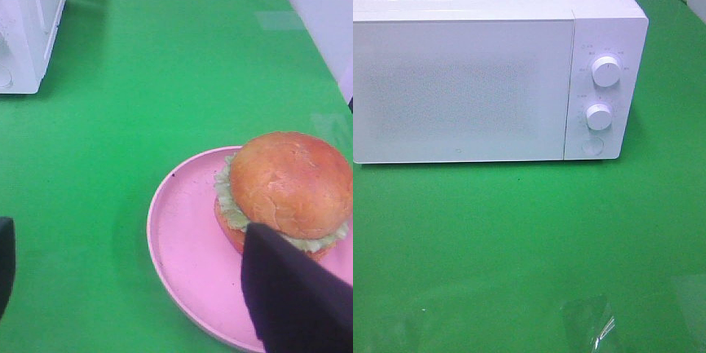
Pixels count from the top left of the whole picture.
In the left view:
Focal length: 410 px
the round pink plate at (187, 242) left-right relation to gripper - right
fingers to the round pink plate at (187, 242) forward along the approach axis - 224 mm
